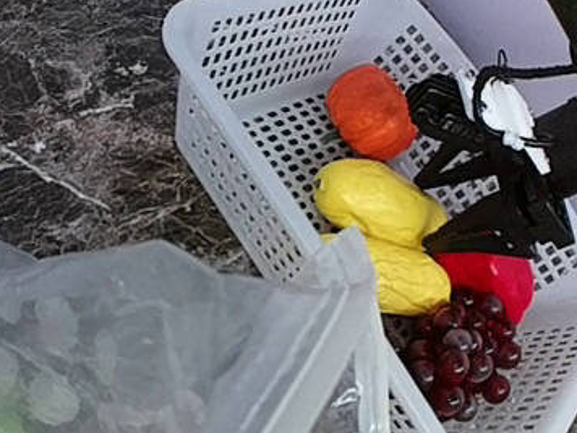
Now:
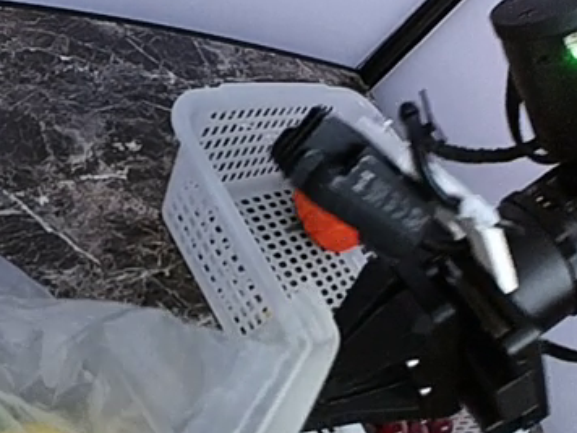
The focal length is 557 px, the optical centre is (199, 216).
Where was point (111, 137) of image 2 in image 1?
[111, 62]
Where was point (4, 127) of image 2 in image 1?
out of view
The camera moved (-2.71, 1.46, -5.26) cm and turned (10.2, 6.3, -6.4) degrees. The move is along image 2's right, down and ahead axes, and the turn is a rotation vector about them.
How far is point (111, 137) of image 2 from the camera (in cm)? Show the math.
In image 1: (111, 62)
Lens distortion: small
Corrected for the turn = (111, 62) rotated by (-10.2, -6.3, 6.4) degrees = (63, 150)
Parallax in x = 63 - 111 = -48 px
Pixels from centre = 63 - 199 = -136 px
Depth = (focal length * move right - pixels from centre * move ahead) / parallax = (557 * (-2.71) - (-136) * (-5.26)) / (-48) = (-1509.47 - 715.36) / (-48) = -2224.83 / (-48) = 46.4 cm
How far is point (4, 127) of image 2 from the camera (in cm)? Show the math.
In image 1: out of view, so can't triangulate
Depth ~ 41.4 cm
